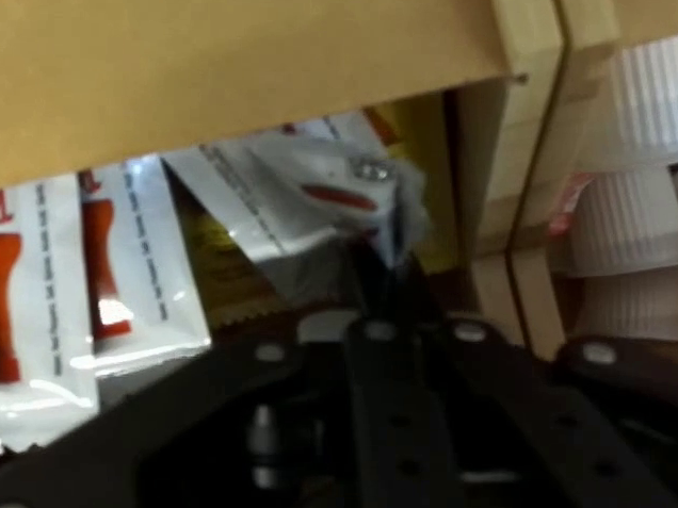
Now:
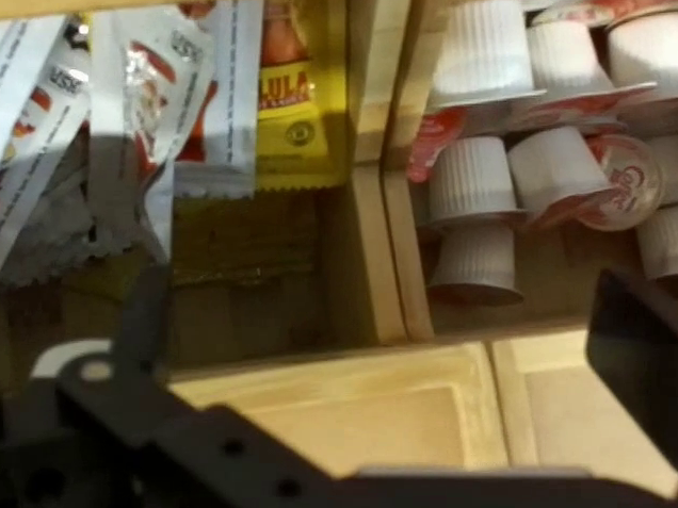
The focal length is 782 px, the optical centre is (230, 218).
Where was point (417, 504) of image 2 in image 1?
on the gripper
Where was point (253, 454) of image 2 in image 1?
on the gripper
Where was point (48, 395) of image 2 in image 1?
on the gripper
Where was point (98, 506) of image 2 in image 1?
on the gripper
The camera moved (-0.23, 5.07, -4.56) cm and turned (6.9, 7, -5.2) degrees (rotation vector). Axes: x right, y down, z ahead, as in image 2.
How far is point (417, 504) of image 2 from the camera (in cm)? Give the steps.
In image 1: it moves with the camera, so can't triangulate
Depth ≈ 9.0 cm
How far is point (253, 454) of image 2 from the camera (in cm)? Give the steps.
In image 1: it moves with the camera, so can't triangulate
Depth ≈ 9.0 cm
